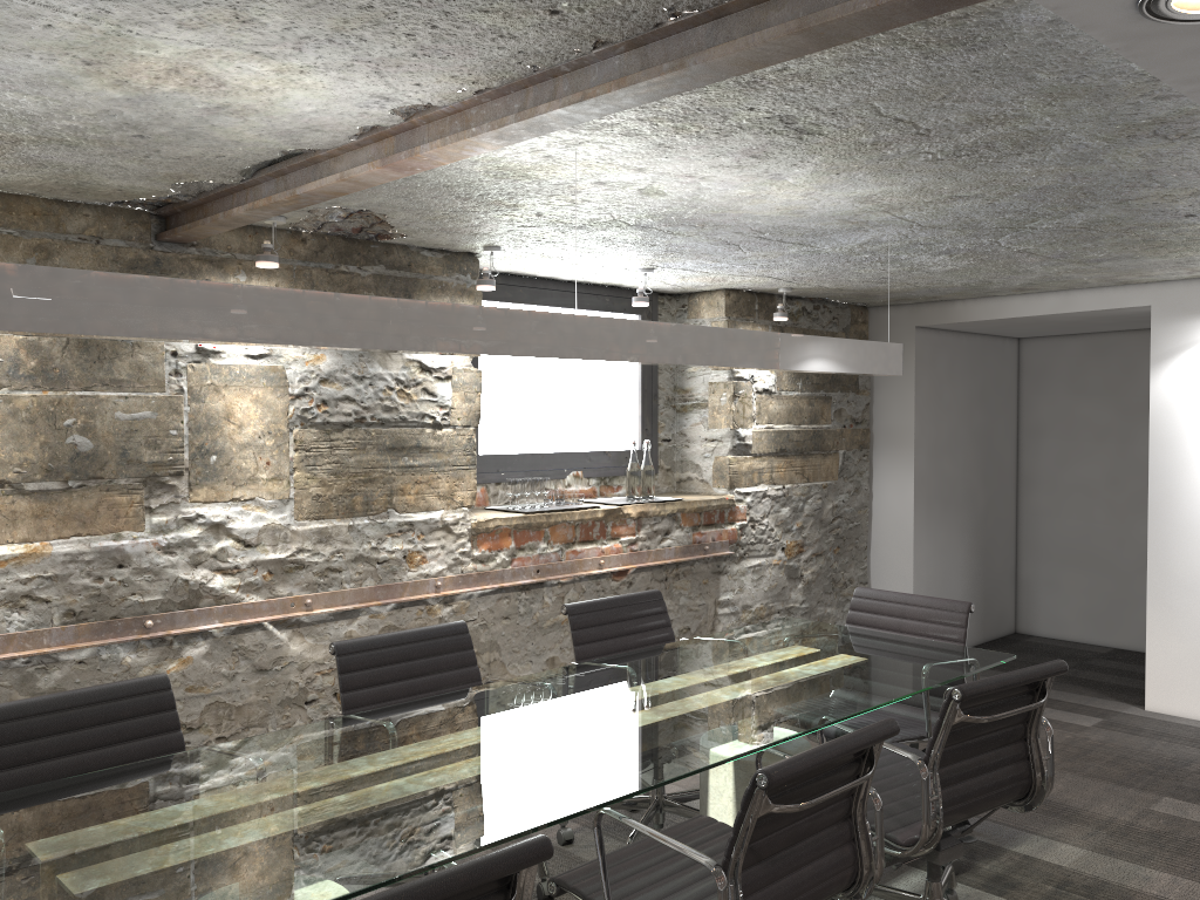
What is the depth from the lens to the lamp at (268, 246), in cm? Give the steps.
Opposite edges: (273, 221), (273, 269)
Real span across the line of sight ≈ 15.9 cm
Span in the image = 269 − 221 = 48 px
Focal length ≈ 1040 px
Depth = focal length × real span / span in the image = 1040 × 15.9 / 48 = 344.5 cm
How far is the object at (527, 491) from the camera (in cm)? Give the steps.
Opposite edges: (506, 493), (550, 493)
Real span across the line of sight ≈ 19.6 cm
Span in the image = 550 − 506 = 44 px
Depth = focal length × real span / span in the image = 1040 × 19.6 / 44 = 463.3 cm
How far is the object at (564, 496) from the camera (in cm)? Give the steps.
Opposite edges: (544, 497), (583, 498)
Real span across the line of sight ≈ 18.0 cm
Span in the image = √((583 − 544)² + (498 − 497)²) = 39 px
Depth = focal length × real span / span in the image = 1040 × 18.0 / 39 = 480.0 cm
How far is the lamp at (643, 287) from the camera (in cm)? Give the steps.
Opposite edges: (648, 267), (639, 307)
Real span across the line of sight ≈ 18.7 cm
Span in the image = √((648 − 639)² + (307 − 267)²) = 41 px
Depth = focal length × real span / span in the image = 1040 × 18.7 / 41 = 474.3 cm
